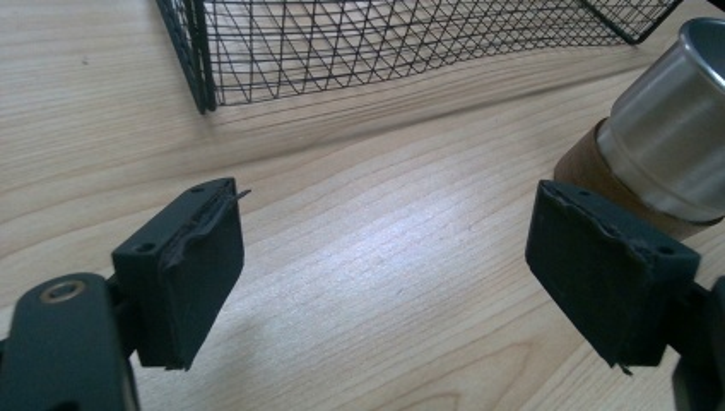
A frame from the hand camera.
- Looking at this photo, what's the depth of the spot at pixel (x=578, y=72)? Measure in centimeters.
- 28 centimeters
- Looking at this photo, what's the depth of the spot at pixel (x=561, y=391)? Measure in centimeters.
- 14 centimeters
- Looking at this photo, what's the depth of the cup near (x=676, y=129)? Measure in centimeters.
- 14 centimeters
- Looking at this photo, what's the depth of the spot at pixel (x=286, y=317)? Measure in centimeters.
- 14 centimeters
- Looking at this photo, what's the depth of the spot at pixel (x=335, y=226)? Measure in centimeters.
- 16 centimeters
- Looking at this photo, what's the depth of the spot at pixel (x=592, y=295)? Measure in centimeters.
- 8 centimeters
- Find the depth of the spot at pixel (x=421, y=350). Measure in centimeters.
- 14 centimeters
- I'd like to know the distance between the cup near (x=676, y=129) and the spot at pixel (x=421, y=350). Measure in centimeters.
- 13 centimeters
